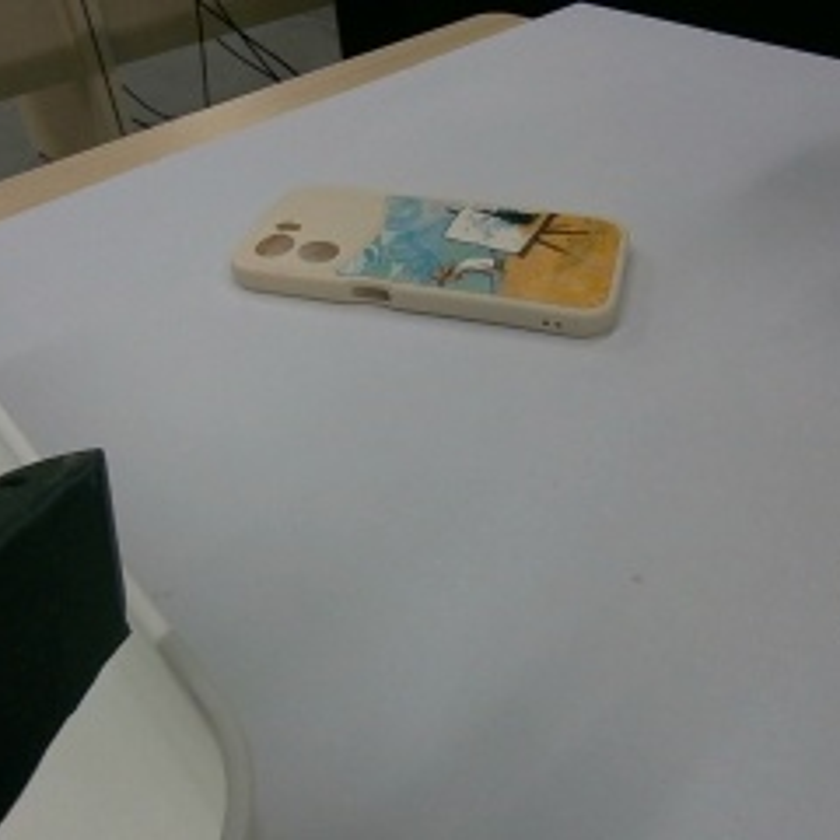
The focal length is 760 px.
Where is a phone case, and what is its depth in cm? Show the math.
Position in the image: (491, 264)
Opposite edges: (241, 238), (621, 280)
Apparent span = √((621 - 241)² + (280 - 238)²) = 382 px
Actual span ≈ 16.9 cm
Depth = focal length × actual span / apparent span = 760 × 16.9 / 382 = 33.6 cm
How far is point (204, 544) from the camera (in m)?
0.233
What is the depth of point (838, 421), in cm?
26.7
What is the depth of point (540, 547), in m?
0.230
